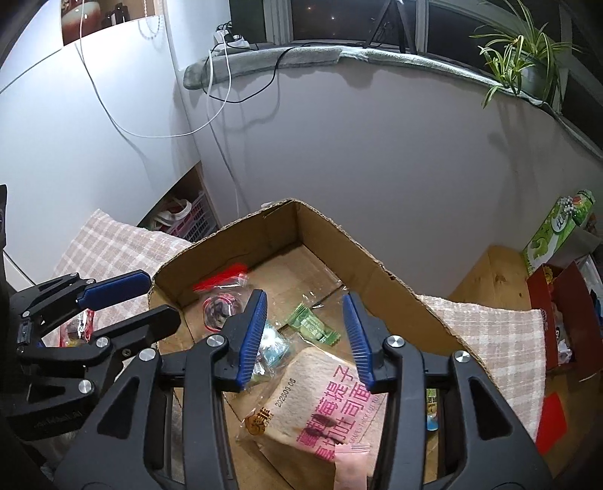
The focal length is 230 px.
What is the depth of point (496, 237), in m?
0.513
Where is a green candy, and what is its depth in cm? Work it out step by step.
Location: (313, 326)
Opposite edges: (304, 339), (320, 320)
Size in pixels = sqrt((320 - 304)^2 + (339 - 320)^2) = 25 px
Physical size: about 2.2 cm
Depth = focal length * physical size / size in pixels = 230 * 2.2 / 25 = 20.2 cm
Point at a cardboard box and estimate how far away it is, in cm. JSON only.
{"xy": [362, 271], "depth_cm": 19.1}
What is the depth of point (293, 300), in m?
0.214
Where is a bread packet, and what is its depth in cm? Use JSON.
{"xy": [324, 407], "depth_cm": 12.0}
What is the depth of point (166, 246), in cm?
27.8
